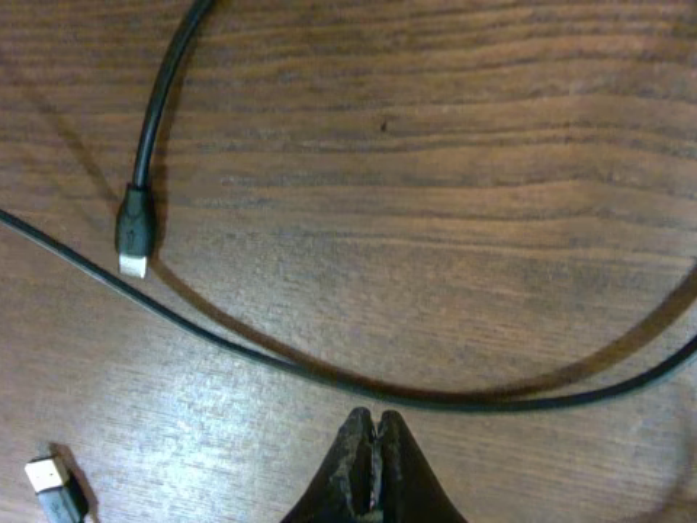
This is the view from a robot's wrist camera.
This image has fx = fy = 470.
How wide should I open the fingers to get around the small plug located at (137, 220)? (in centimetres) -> 1.1 cm
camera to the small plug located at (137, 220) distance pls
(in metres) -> 0.136 m
